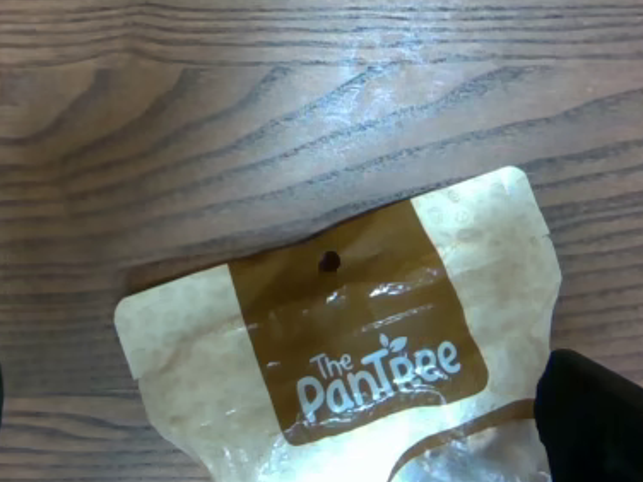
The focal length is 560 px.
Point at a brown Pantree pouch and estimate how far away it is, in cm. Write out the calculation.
Position in the image: (336, 358)
Endpoints: (169, 440), (552, 317)
Size in pixels = √((552 - 169)² + (440 - 317)²) = 402 px
Real size ≈ 14.3 cm
Depth = focal length × real size / size in pixels = 560 × 14.3 / 402 = 19.9 cm
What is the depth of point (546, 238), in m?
0.201
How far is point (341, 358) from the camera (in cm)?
18.3
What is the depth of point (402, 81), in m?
0.197
